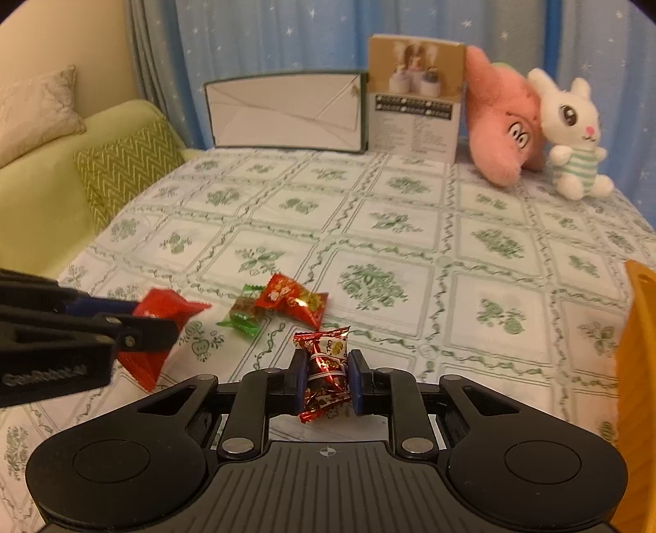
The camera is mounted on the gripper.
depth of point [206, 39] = 79.6 centimetres
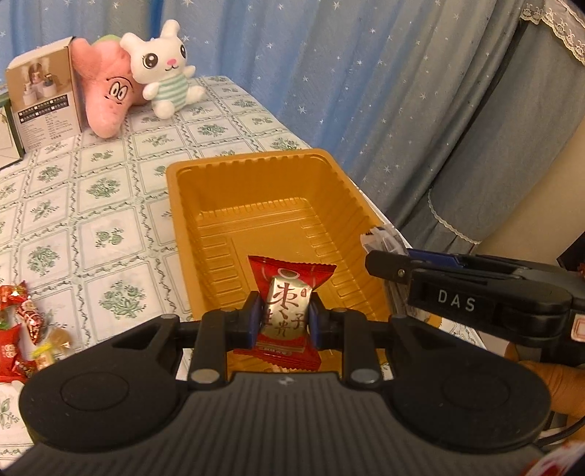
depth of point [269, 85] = 77.5 centimetres
